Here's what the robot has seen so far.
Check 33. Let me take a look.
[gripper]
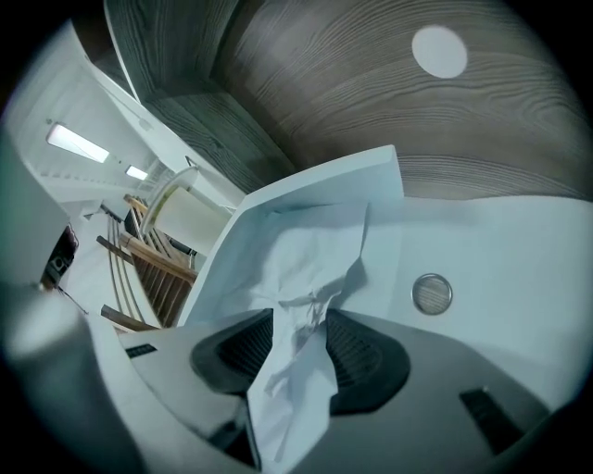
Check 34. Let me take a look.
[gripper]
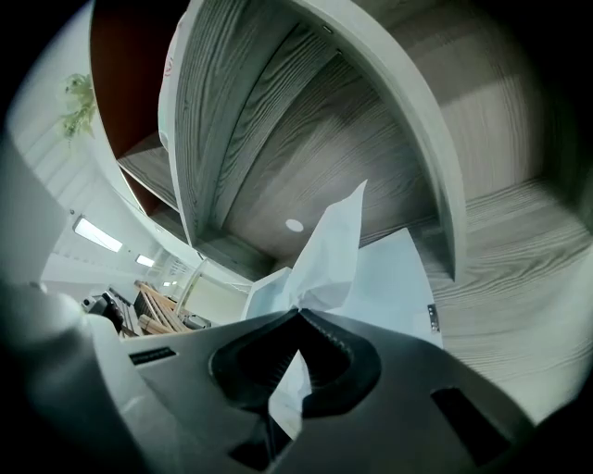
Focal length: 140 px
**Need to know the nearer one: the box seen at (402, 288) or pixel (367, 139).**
pixel (367, 139)

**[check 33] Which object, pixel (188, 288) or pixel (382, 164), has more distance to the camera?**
pixel (188, 288)

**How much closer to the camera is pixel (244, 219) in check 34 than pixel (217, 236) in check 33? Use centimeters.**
39.2

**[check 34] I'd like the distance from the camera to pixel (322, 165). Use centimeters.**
20.8

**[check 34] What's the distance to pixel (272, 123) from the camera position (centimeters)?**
16.2

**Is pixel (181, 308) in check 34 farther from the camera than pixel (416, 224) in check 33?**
yes

